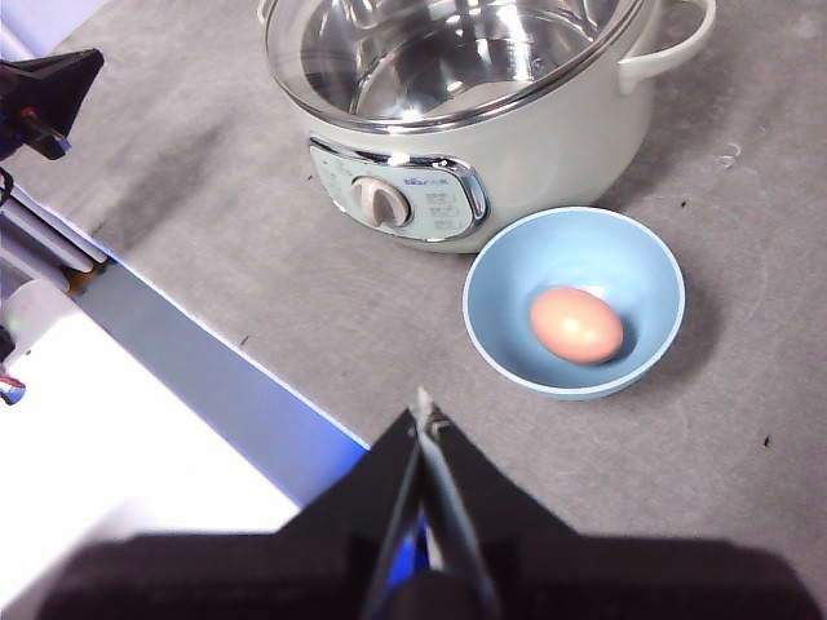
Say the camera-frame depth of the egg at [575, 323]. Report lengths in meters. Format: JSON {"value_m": 0.338}
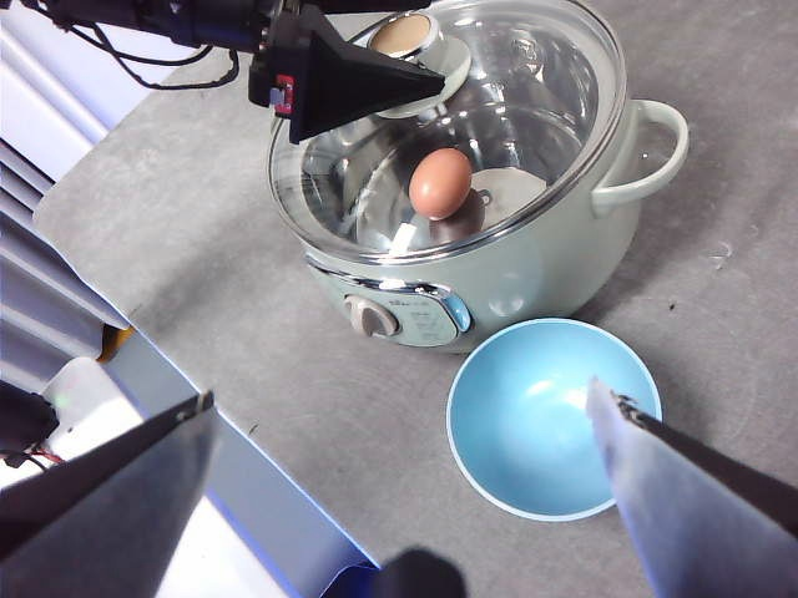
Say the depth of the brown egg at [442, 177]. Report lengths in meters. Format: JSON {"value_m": 0.402}
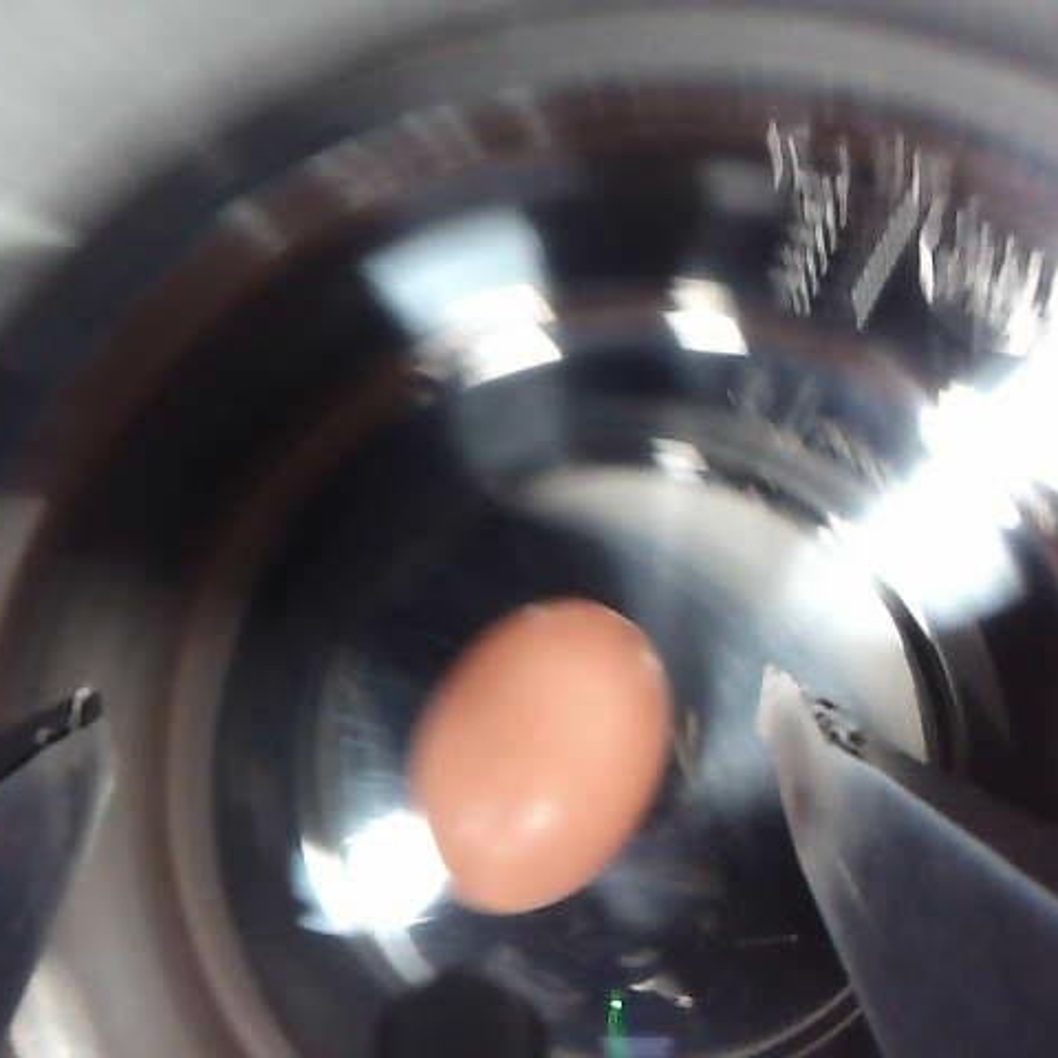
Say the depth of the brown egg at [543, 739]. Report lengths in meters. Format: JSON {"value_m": 0.171}
